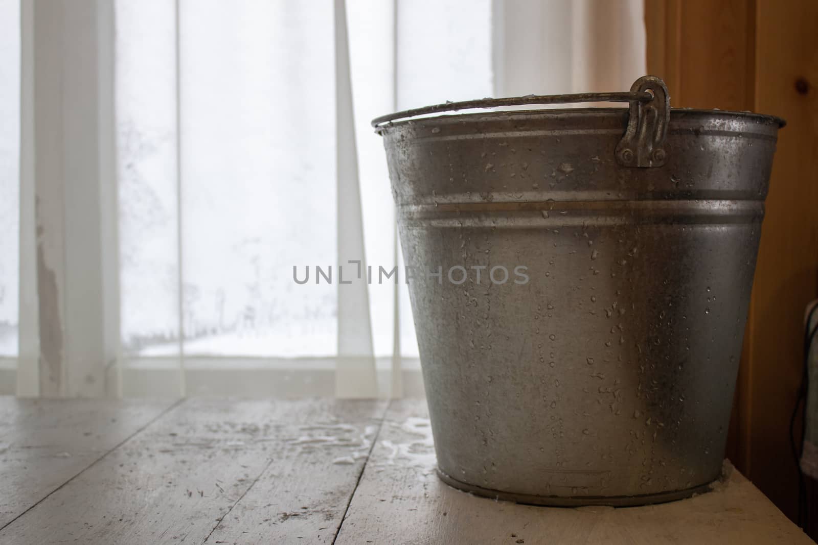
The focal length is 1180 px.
What distance separates the bucket handle at column 635, row 135 from the camera? Measure in mm. Return JSON. Answer: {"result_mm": 786}
How far from the camera would you say the surface at column 576, row 174 is? Measure in mm. Return JSON. Answer: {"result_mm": 797}
Measure how far the bucket bottom rim at column 572, row 499 and the metal handle attachment bracket at column 646, row 126 are from each other. Measure in mm. Return JSON. Answer: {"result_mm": 267}
camera to the bucket bottom rim at column 572, row 499 distance pls
Measure in mm. Return JSON. Answer: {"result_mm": 836}
How far back from the lens is the surface at column 810, row 260? Measure in mm. Return JSON. Answer: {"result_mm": 1060}
